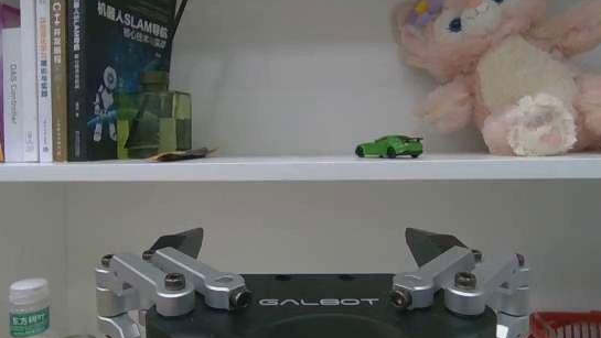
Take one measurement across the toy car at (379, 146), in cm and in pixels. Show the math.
Physical span ≈ 7.6 cm
Edges: (356, 146), (422, 146)
Apparent span = 422 − 356 = 66 px
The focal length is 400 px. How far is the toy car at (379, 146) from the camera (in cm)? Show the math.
Distance from the camera = focal length × physical span ÷ apparent span = 400 × 7.6 ÷ 66 = 46.1 cm
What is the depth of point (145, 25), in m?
0.618
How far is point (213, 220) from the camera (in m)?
0.684
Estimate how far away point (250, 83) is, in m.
0.667
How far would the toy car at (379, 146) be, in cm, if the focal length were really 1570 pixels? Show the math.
Distance from the camera = focal length × physical span ÷ apparent span = 1570 × 7.6 ÷ 66 = 180.8 cm
